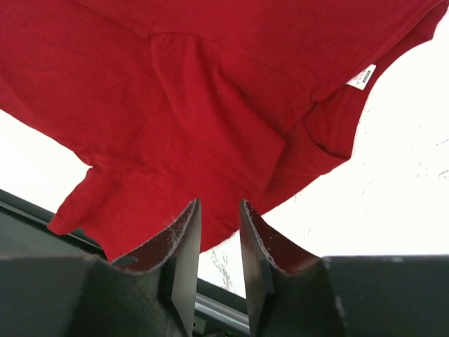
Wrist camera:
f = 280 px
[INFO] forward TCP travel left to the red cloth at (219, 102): 0.180 m.
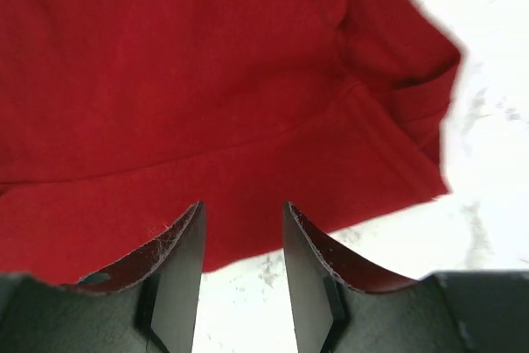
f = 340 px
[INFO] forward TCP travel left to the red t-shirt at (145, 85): 0.068 m.
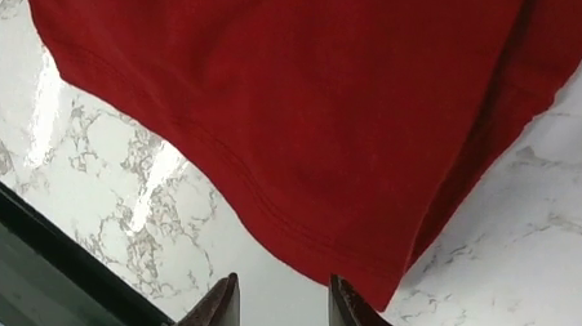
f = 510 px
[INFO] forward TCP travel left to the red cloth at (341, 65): 0.062 m.
